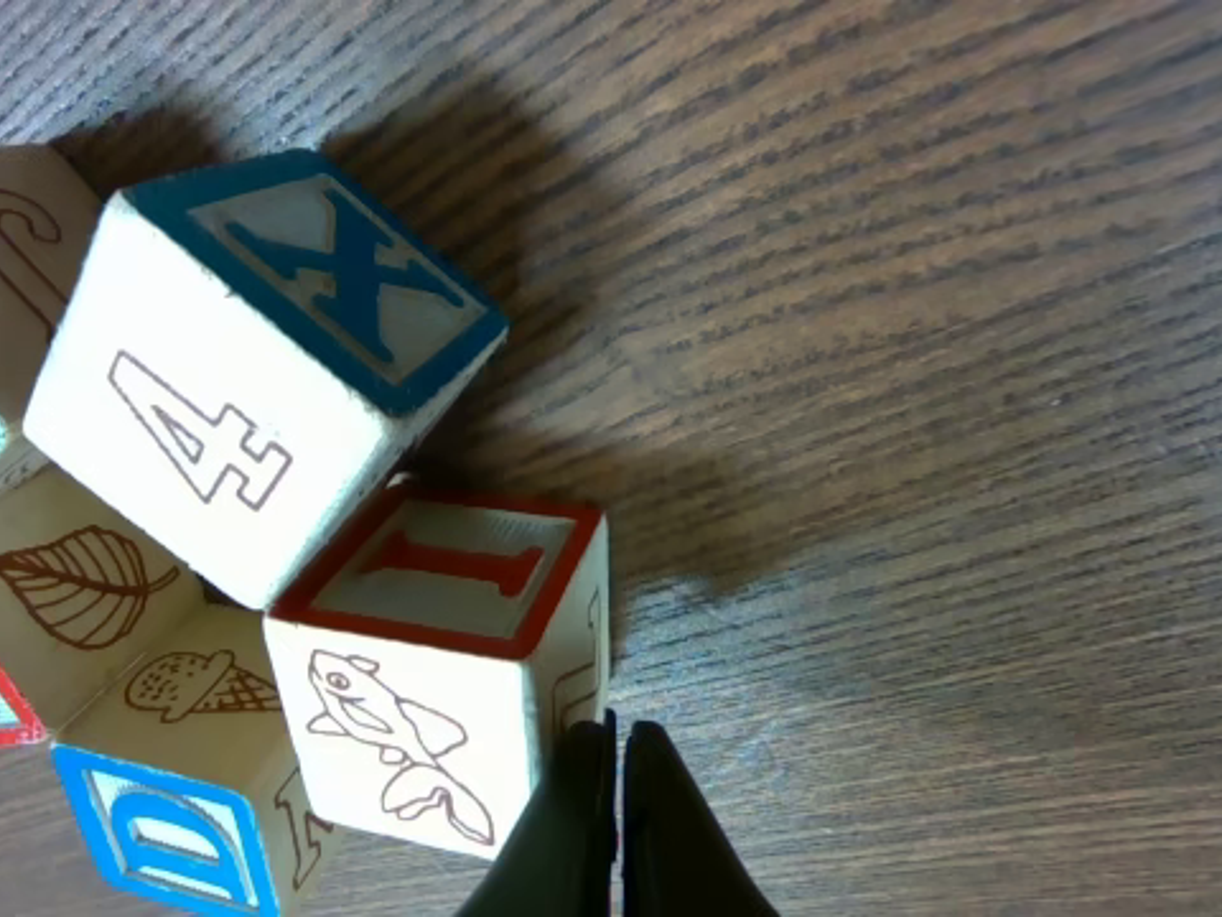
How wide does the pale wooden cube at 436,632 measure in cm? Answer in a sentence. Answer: Measured across, the pale wooden cube at 436,632 comes to 3.9 cm.
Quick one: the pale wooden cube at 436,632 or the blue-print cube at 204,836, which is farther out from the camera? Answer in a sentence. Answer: Measured from the camera, the farther of the blue-print cube at 204,836 and the pale wooden cube at 436,632 is the blue-print cube.
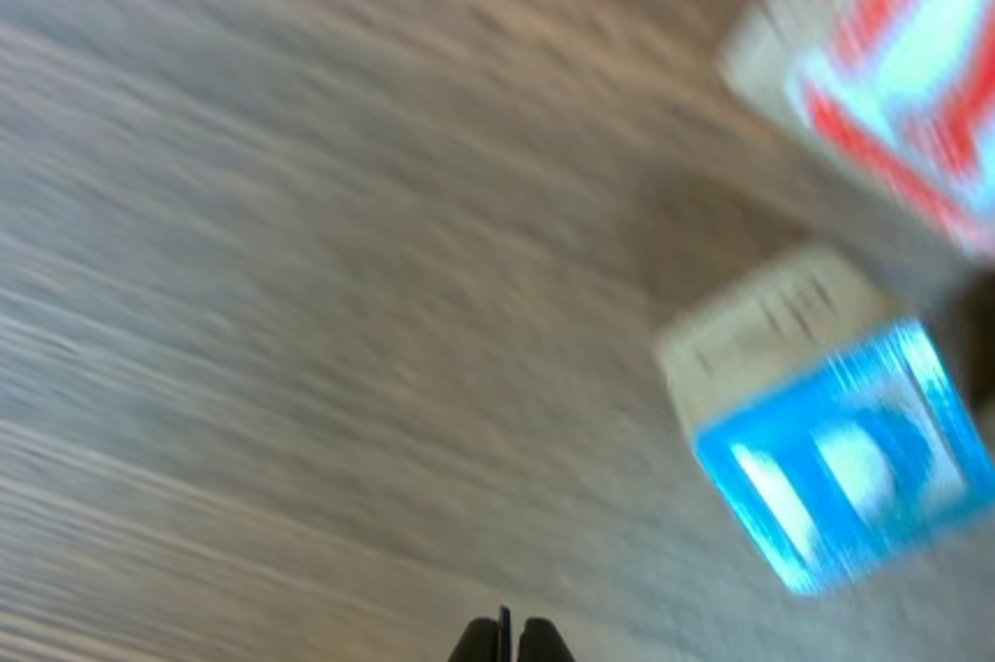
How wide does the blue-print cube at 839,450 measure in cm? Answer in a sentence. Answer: Measured across, the blue-print cube at 839,450 comes to 2.9 cm.
